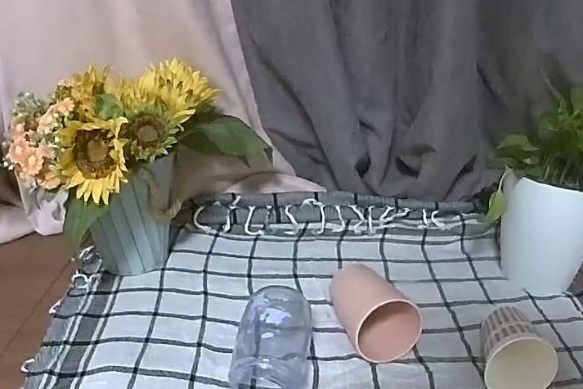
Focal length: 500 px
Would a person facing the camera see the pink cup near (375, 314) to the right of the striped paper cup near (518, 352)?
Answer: Yes
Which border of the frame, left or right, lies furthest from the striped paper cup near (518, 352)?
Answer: Left
